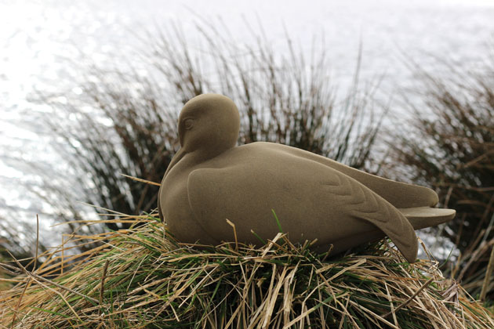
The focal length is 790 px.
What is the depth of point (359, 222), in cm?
101.7
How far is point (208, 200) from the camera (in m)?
1.02
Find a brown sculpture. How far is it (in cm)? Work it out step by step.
Position in the image: (282, 190)
Edge pixels: (169, 164), (449, 218)
Size in pixels = √((449 − 169)² + (218 − 164)²) = 285 px
True size ≈ 37.0 cm
Depth = focal length × true size / size in pixels = 790 × 37.0 / 285 = 102.6 cm
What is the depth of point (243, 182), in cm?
102.6
